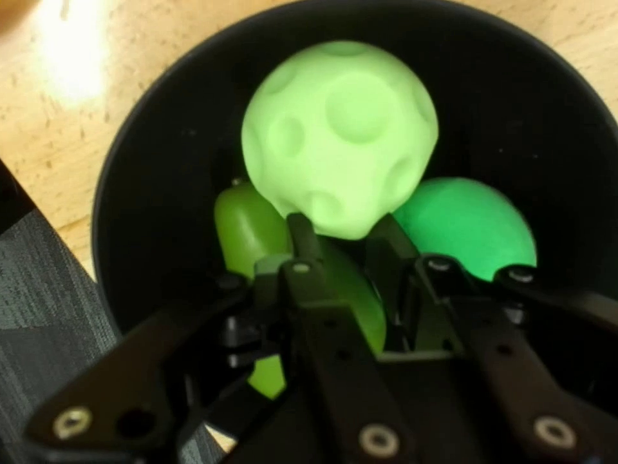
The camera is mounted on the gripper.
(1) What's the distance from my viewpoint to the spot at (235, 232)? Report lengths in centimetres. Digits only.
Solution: 19.0
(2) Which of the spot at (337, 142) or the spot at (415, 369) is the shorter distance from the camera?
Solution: spot at (415, 369)
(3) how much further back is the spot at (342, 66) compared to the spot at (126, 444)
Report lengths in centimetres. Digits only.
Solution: 7.4
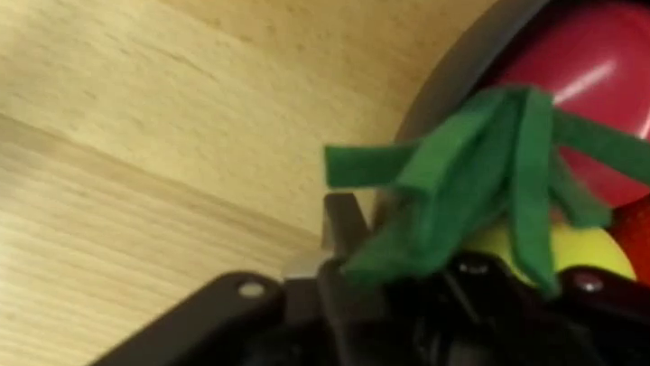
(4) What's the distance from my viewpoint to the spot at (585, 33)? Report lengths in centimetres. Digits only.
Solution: 14.8
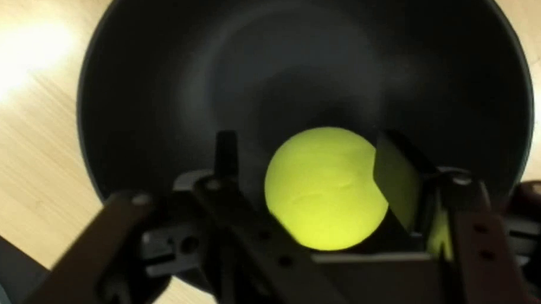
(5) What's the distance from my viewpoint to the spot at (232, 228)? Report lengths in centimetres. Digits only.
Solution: 9.4
